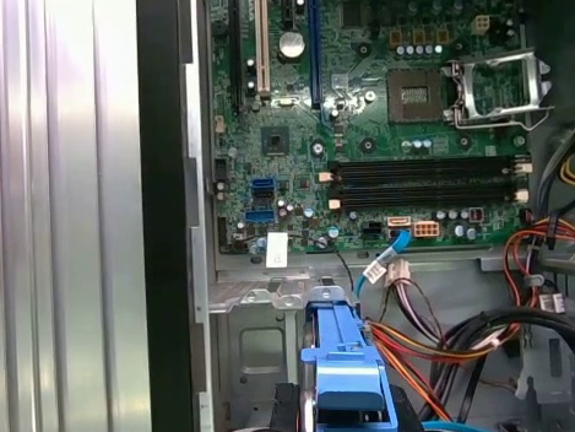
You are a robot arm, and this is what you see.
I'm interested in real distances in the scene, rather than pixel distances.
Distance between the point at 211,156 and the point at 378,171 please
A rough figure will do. They're about 0.13 m apart.
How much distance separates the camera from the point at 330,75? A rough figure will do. I'd estimate 0.38 m.
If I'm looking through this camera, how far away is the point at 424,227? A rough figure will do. It's roughly 0.36 m from the lens.
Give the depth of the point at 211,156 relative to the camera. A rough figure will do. It's roughly 0.38 m from the lens.
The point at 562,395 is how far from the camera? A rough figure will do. That's 0.32 m.
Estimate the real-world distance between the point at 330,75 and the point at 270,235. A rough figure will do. About 0.14 m.
